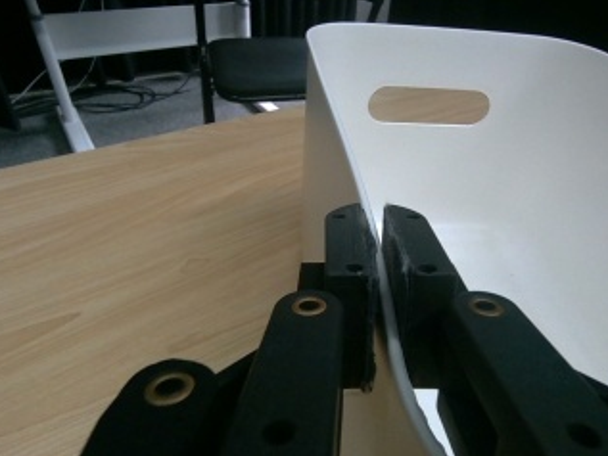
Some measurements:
What's the distance to the point at (14, 261) from the camera position in centimetres? -> about 28.7 cm
Checking: how far is the thin wall at (384, 297) from my camera right now in centimetres? -> about 8.3 cm
Tell me the distance from the camera to the point at (353, 240). (in centimetres) -> about 9.0 cm
How far into the scene is the point at (597, 133), counting from the camera in centimetres? -> about 25.0 cm
camera to the point at (140, 248) distance pls
(in centimetres) -> about 30.2 cm
Pick the nearer of the point at (125, 186) and the point at (96, 110). -> the point at (125, 186)
